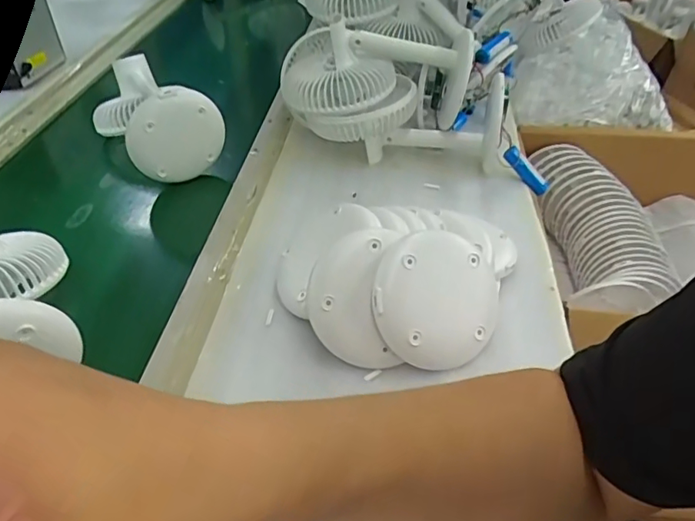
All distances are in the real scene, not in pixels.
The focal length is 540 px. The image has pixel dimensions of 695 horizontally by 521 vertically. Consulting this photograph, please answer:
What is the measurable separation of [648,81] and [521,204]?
35.2 cm

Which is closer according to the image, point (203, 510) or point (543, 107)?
point (203, 510)

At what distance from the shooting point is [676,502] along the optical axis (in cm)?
27.1

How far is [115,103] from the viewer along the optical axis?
2.236 feet

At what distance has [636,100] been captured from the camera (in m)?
0.781

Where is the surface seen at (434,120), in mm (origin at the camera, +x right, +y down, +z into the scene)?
(108, -173, 665)

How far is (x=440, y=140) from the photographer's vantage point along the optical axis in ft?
2.093

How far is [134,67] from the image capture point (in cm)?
67.7

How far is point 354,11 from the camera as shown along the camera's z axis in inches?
27.42

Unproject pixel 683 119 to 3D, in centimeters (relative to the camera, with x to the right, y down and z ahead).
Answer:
(54.6, -22.9, 87.5)

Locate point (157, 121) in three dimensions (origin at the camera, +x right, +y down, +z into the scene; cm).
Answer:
(-20.5, -15.0, 58.1)

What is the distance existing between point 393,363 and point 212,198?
0.374m

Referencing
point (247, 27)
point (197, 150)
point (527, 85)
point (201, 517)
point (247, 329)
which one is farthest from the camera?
point (247, 27)

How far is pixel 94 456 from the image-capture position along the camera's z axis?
5.35 inches

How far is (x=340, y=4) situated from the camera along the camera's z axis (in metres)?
0.692

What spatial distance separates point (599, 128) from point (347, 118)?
41.3cm

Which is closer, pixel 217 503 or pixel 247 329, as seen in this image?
pixel 217 503

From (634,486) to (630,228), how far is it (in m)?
0.478

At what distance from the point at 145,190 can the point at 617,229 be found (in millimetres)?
623

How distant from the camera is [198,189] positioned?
2.230 feet

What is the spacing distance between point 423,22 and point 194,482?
0.692 metres

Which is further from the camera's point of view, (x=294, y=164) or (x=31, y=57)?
(x=31, y=57)

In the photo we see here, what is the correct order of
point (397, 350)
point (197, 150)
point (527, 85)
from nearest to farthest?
1. point (397, 350)
2. point (197, 150)
3. point (527, 85)
